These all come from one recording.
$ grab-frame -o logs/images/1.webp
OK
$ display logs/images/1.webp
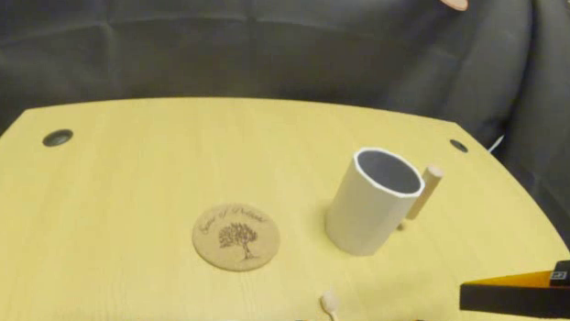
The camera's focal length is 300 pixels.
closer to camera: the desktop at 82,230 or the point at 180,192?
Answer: The desktop at 82,230.
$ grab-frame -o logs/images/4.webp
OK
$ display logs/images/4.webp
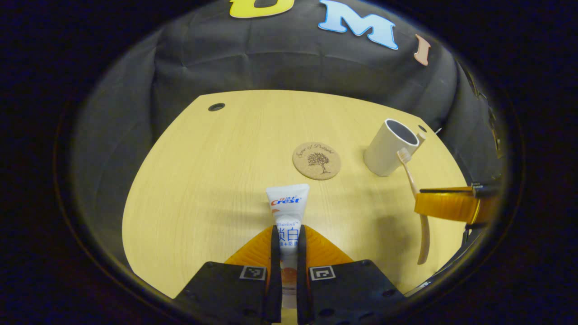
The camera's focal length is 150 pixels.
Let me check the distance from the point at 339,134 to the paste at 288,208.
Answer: 0.303 metres.
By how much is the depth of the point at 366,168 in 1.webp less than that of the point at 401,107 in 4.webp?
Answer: 0.320 metres.
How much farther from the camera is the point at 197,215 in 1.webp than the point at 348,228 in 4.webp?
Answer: 0.139 metres.
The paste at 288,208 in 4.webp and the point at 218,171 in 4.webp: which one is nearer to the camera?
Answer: The paste at 288,208 in 4.webp.
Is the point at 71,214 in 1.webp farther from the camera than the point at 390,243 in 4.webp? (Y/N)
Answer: Y.
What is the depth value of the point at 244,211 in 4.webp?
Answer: 0.212 metres.
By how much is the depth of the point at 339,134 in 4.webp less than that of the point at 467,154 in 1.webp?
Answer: 0.330 metres.
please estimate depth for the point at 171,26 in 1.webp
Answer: 0.660 metres.
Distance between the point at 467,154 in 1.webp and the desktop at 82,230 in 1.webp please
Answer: 0.874 metres.
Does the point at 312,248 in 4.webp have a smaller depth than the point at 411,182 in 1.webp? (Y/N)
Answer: Y.
